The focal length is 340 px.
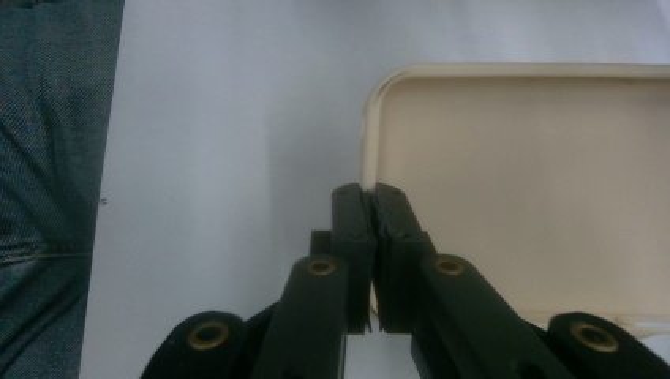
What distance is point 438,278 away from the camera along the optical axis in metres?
0.066

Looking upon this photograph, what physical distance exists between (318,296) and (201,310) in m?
0.106

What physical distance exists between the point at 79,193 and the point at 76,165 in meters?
0.018

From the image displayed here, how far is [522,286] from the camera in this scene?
4.73 inches

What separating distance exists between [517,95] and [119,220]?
0.546ft

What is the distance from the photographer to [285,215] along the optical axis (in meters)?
0.165

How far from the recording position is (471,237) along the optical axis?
120mm

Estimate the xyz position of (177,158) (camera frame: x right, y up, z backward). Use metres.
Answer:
(-0.075, 0.015, -0.164)

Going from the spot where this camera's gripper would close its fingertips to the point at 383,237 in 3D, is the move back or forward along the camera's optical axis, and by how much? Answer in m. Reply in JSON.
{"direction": "back", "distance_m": 0.031}

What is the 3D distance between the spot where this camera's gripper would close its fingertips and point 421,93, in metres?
0.043

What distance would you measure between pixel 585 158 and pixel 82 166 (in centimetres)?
26.1

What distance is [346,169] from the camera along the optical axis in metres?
0.178

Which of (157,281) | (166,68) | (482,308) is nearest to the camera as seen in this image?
(482,308)

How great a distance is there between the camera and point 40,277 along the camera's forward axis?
190mm

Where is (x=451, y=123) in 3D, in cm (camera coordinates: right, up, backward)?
(3.9, 2.2, -11.6)

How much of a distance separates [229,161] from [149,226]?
0.046 meters

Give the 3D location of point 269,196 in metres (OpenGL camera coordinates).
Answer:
(-0.031, -0.004, -0.167)

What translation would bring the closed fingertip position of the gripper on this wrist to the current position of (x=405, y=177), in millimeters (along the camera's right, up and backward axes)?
(16, 11, -7)

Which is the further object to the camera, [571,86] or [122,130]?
[122,130]

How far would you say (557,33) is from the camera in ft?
0.784

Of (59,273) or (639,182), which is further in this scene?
(59,273)

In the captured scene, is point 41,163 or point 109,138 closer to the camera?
point 109,138

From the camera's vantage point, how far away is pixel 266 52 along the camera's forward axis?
19.0 cm

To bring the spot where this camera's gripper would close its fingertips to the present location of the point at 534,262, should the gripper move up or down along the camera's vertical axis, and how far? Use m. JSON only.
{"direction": "down", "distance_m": 0.019}

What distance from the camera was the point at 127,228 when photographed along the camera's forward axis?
150 mm

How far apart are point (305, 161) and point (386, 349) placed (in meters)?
0.097

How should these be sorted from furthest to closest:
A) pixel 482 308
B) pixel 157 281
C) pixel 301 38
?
pixel 301 38 → pixel 157 281 → pixel 482 308
